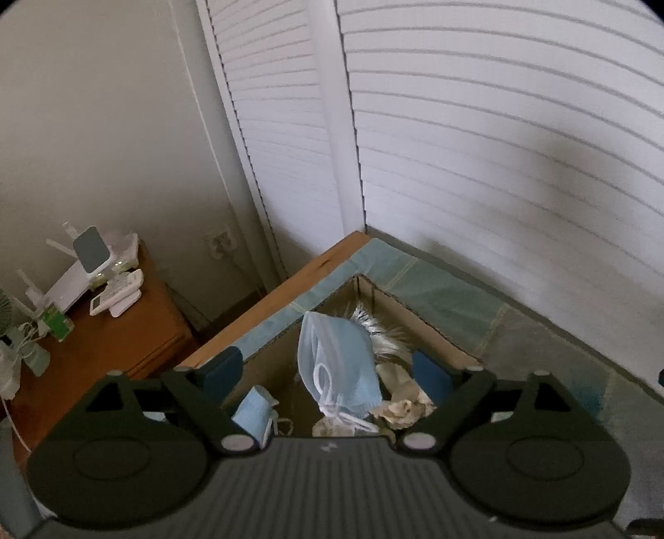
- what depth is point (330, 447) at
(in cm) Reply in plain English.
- 6.0 centimeters.
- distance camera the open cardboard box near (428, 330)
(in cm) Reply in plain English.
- Around 22.8 centimeters.
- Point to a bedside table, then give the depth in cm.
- (99, 339), 44.4 centimeters
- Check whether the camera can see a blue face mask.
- Yes.
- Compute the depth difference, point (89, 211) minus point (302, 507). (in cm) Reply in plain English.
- Approximately 53.1 centimeters.
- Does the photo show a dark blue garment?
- No.
